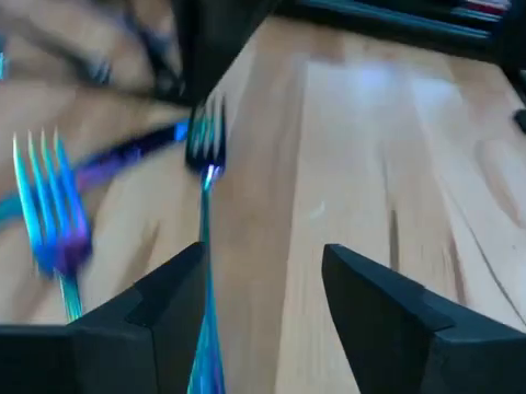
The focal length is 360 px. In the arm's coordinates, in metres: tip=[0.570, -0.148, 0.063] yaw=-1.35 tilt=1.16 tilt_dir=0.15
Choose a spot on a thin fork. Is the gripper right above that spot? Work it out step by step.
Thin fork: pixel (60, 236)
Spot straight below the gripper: (232, 334)
Offset right in the picture ~ -0.080 m
Offset up in the picture ~ 0.040 m
Picture right, in the arm's axes = (cos(yaw), sin(yaw)) = (cos(-1.35), sin(-1.35)) = (0.219, -0.976)
Picture up, in the arm's axes = (-sin(yaw), cos(yaw)) = (0.976, 0.219)
Move = offset right * picture right + offset up * picture up = -0.080 * (0.219, -0.976) + 0.040 * (0.976, 0.219) = (0.022, 0.087) m
Goal = tip + move = (0.570, -0.148) + (0.022, 0.087) = (0.592, -0.061) m
Length of the move = sqrt(0.022**2 + 0.087**2) = 0.090 m
Lined up (within 0.02 m)? 0.090 >= 0.02, so no
